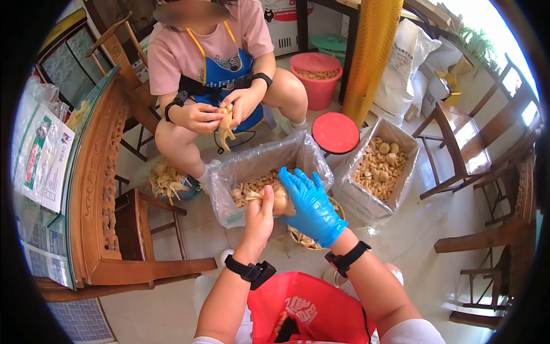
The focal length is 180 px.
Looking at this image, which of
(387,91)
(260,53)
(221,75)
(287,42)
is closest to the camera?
(260,53)

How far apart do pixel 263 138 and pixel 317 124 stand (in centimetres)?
41.9

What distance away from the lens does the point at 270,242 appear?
2.662 ft

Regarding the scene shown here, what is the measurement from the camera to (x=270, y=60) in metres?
0.50

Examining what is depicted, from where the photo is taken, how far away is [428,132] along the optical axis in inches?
28.02

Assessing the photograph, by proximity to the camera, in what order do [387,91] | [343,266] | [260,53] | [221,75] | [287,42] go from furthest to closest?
[287,42] > [387,91] > [221,75] > [260,53] > [343,266]

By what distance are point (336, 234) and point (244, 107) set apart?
1.110ft

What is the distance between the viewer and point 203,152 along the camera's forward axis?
1028mm

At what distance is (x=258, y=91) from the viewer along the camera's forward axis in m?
0.44

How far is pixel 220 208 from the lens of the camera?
61.5 centimetres

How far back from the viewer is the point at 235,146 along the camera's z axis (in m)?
1.05

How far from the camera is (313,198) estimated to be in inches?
13.05

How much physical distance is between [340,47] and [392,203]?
1.04 metres

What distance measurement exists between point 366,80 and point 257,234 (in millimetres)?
776

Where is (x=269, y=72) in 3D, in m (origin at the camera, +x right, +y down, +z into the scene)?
(-0.030, -0.310, 0.491)

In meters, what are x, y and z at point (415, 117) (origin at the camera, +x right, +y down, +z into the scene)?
(0.955, -0.372, 0.913)

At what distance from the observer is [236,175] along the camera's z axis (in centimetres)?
75.1

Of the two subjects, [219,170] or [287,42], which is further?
[287,42]

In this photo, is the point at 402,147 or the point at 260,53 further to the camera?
the point at 402,147

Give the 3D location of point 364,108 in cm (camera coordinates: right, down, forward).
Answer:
(45.8, -33.4, 81.8)

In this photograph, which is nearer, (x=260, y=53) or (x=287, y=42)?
(x=260, y=53)

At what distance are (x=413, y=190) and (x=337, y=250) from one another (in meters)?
0.85

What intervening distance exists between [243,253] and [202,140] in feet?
2.94
